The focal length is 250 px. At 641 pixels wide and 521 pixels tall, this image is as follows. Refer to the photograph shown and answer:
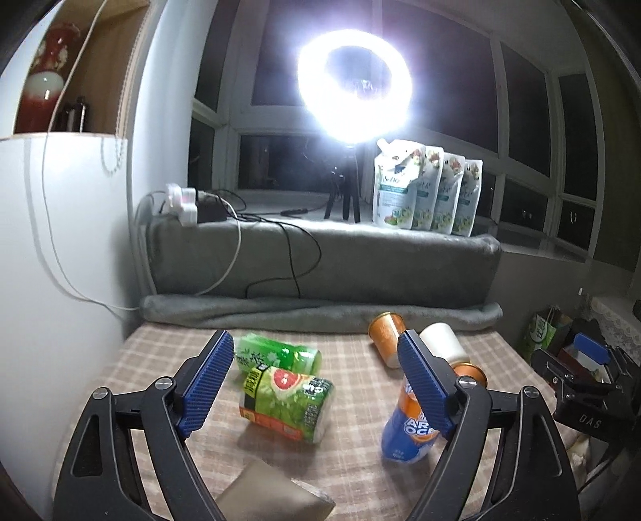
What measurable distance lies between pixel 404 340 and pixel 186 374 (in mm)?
97

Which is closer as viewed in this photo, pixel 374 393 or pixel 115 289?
pixel 374 393

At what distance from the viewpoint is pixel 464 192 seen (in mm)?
566

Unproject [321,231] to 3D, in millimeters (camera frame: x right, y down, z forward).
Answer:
(11, -65, 458)

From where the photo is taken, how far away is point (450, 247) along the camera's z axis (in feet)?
1.57

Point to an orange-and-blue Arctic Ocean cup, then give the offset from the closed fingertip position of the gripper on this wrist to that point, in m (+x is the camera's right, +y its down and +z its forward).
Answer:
(403, 431), offset (0.087, 0.128, 0.063)

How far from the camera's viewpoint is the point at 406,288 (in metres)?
0.50

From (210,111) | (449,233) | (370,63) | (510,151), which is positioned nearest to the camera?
(370,63)

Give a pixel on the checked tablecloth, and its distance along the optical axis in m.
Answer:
[353,385], 0.348 m

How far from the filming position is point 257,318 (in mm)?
455

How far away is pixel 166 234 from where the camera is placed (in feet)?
1.43

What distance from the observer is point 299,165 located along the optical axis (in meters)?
1.16

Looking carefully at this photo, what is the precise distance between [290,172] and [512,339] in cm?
119.9

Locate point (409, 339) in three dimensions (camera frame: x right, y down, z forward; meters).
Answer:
(0.043, 0.033, 0.105)

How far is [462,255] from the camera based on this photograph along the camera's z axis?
0.48 meters

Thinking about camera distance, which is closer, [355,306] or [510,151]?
[355,306]

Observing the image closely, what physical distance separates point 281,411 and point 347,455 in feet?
0.34

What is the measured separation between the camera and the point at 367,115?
0.47m

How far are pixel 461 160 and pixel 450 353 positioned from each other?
494 mm
